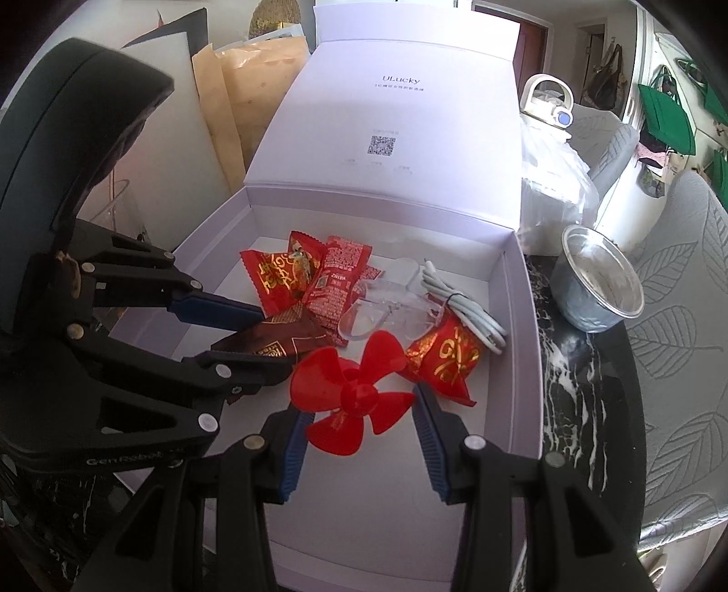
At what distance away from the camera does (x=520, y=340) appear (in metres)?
0.13

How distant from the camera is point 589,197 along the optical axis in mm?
166

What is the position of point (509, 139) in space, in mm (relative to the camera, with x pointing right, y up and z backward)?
(120, 143, -171)

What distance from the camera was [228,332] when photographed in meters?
0.18

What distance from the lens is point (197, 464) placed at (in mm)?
65

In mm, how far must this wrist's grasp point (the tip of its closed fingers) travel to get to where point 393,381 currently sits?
36

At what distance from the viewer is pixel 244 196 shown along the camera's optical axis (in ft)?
0.68

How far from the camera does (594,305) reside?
0.507 feet

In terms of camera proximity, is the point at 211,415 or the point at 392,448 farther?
the point at 392,448

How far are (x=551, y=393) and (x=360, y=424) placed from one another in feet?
0.47

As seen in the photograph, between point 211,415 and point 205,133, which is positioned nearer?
point 211,415

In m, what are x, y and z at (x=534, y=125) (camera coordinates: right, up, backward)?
(0.252, 0.278, -0.278)

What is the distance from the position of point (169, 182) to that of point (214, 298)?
0.19 m

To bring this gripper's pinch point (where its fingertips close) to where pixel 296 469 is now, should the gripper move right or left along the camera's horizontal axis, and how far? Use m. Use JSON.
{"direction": "left", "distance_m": 0.022}

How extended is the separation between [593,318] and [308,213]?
0.804 feet

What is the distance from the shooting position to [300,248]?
19.2cm

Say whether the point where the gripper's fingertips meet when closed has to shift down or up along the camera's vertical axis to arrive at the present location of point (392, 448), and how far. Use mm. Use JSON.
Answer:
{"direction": "down", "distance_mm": 35}

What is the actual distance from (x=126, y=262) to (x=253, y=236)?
0.481 feet

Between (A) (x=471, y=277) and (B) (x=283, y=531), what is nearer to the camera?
(B) (x=283, y=531)

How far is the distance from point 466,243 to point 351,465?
168mm

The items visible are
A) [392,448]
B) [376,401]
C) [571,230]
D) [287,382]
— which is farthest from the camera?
[571,230]

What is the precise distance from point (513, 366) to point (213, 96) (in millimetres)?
333

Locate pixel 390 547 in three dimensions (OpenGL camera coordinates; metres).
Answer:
(0.014, -0.116, -0.104)

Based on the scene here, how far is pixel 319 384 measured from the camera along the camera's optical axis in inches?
3.80

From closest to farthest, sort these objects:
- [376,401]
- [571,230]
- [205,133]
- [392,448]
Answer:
[376,401], [392,448], [571,230], [205,133]

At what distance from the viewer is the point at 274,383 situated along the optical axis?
139 millimetres

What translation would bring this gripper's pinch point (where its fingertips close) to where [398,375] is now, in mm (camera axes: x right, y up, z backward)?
(21, 1, -34)
